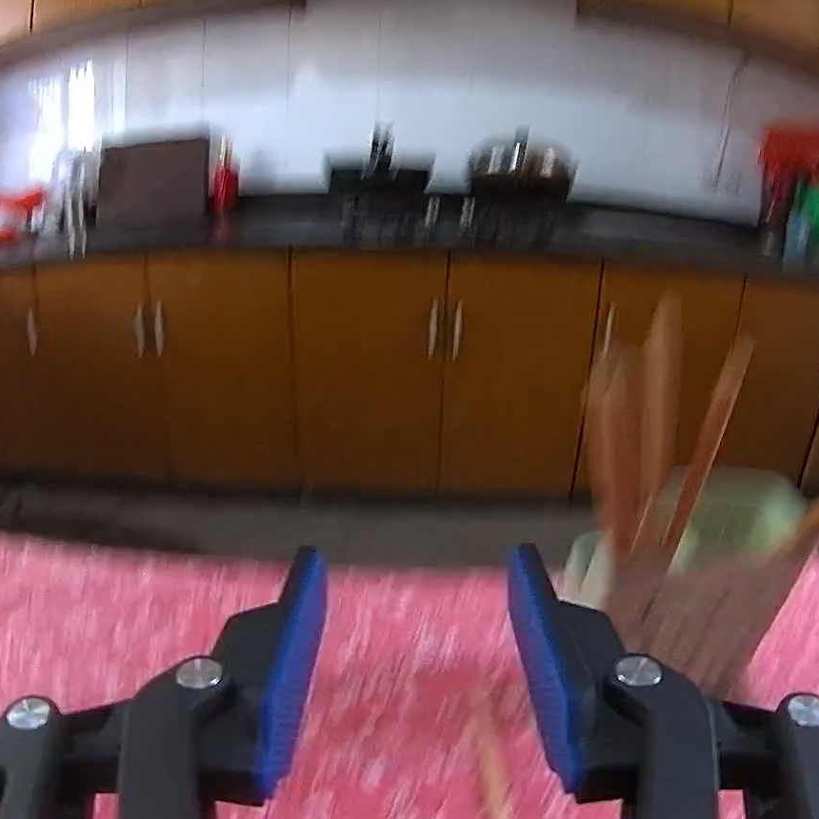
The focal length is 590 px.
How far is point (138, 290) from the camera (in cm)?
137.2
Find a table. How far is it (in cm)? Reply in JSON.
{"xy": [42, 657], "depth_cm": 33.5}
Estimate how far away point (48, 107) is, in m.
1.644
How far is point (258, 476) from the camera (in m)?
1.604
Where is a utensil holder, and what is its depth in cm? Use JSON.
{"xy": [683, 594], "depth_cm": 25.8}
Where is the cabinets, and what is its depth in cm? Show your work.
Position in the image: (366, 381)
Endpoints: (293, 373), (443, 373)
Span in pixels = 443 - 293 = 150 px
Actual span ~ 38.1 cm
Distance from the camera = focal length * actual span / span in pixels = 590 * 38.1 / 150 = 149.9 cm
